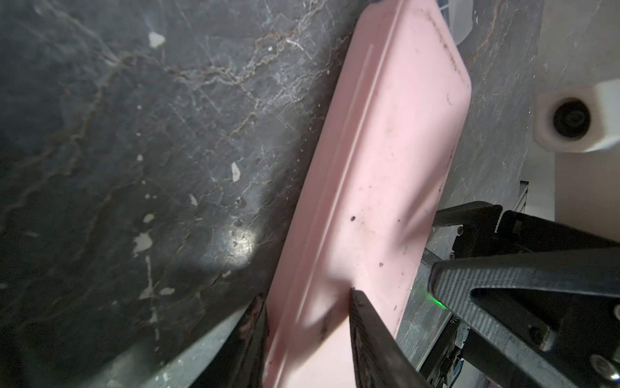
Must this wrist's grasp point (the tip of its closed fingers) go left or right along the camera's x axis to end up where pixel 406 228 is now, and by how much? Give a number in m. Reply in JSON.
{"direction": "right", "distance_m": 0.052}

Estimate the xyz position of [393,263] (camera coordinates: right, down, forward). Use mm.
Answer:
(44, 38, 112)

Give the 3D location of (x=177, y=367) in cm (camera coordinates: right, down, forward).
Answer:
(-5.2, 6.7, 8.5)

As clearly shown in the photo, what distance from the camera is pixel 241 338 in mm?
69

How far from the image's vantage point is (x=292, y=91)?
0.094 metres

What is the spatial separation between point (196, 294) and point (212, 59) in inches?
3.22

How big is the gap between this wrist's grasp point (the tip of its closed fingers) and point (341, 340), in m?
0.020

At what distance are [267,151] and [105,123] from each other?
50 mm

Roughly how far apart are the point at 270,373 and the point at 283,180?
0.070 m

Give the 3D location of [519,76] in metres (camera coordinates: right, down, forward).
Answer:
(0.273, -0.132, 0.281)

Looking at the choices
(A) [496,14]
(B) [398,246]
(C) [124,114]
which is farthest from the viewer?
(A) [496,14]

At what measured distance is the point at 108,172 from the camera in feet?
0.209

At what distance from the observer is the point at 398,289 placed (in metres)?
0.120

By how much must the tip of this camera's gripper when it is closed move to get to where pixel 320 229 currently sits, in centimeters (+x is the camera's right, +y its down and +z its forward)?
(0.5, -3.5, -1.0)

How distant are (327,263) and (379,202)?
0.113 ft

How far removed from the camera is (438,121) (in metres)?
0.113

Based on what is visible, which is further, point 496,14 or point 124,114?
point 496,14

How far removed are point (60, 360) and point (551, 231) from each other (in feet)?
0.725

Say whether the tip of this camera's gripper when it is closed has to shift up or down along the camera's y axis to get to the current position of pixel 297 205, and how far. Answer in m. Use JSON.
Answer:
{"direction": "up", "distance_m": 0.042}

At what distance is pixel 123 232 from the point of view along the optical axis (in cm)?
6.8

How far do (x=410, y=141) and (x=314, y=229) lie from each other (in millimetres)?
60

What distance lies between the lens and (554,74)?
343mm

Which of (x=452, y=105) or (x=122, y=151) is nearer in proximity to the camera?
(x=122, y=151)

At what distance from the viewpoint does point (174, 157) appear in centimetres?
7.3

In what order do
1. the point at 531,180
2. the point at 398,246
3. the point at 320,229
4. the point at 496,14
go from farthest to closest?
the point at 531,180, the point at 496,14, the point at 398,246, the point at 320,229

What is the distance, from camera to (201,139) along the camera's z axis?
0.076m

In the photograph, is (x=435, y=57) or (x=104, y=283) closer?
(x=104, y=283)
